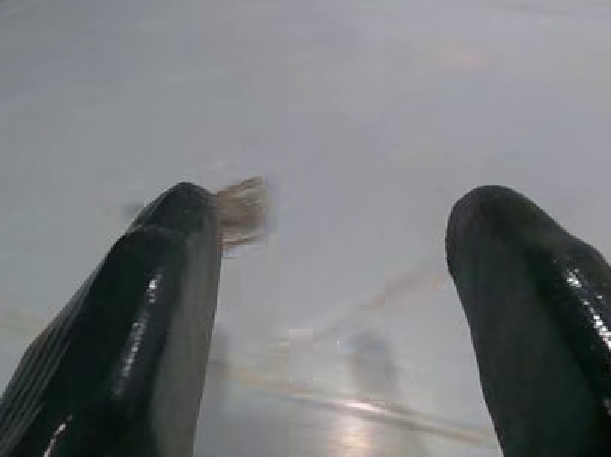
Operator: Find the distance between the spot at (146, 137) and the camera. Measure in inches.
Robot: Looks like 12.6 in.
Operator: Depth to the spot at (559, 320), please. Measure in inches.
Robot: Around 2.7 in.
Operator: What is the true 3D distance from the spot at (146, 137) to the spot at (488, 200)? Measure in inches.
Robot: Somewhere around 10.0 in.
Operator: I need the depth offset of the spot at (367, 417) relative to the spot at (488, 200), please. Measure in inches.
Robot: Looks like 3.6 in.
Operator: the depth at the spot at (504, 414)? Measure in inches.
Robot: I'd say 3.3 in.
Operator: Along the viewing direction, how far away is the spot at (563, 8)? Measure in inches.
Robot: Approximately 34.3 in.
